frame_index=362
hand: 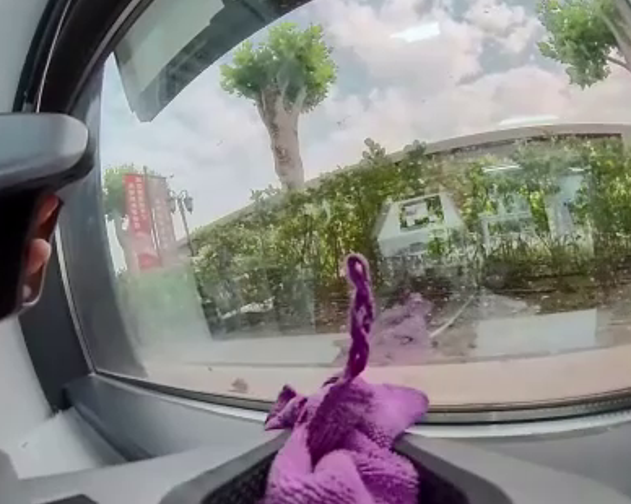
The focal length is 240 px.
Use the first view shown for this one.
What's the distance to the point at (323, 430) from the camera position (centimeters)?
7.6 centimetres

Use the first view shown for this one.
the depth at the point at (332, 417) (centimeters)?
7.8 centimetres

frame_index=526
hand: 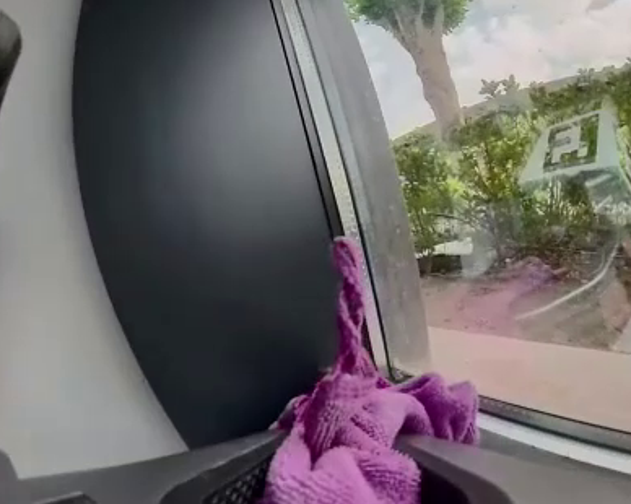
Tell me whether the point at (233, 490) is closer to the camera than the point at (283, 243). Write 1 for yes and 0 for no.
1

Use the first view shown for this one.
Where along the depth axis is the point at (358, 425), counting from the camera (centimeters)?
7.4 centimetres

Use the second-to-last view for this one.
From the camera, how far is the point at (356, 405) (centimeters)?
8.0 centimetres

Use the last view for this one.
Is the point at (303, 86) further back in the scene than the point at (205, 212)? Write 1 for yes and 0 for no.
1

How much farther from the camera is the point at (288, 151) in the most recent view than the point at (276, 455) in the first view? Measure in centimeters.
6.5 centimetres

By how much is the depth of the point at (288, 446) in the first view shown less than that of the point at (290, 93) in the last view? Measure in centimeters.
6.6 centimetres

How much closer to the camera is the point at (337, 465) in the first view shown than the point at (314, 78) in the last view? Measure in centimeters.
8.6 centimetres

